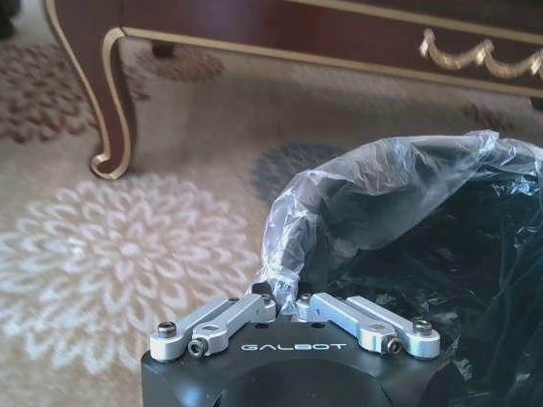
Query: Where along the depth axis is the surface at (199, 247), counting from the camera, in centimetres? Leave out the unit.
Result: 70.4
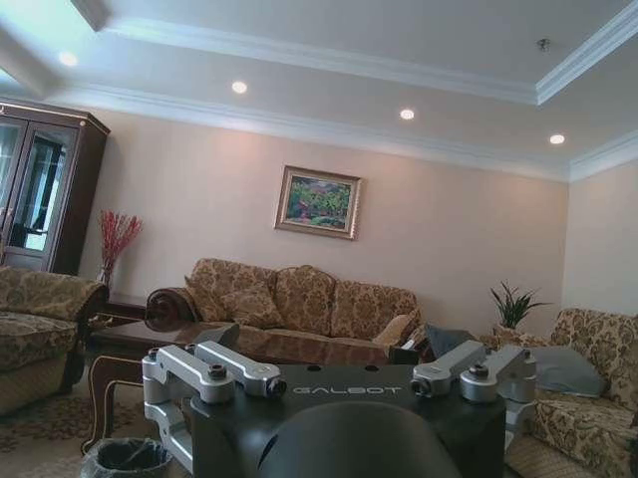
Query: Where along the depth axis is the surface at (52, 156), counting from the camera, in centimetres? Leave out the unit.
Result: 344.2
